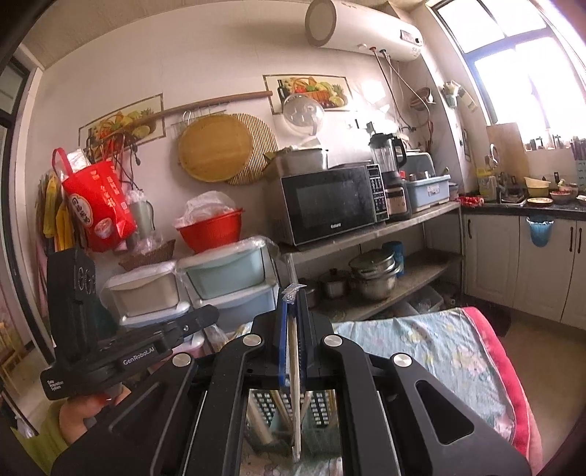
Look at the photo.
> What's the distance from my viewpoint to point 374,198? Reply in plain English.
Point 374,198 appears at a camera distance of 934 millimeters.
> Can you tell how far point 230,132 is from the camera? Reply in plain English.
The depth of point 230,132 is 1023 millimeters.
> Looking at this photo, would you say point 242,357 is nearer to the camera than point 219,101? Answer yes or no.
yes
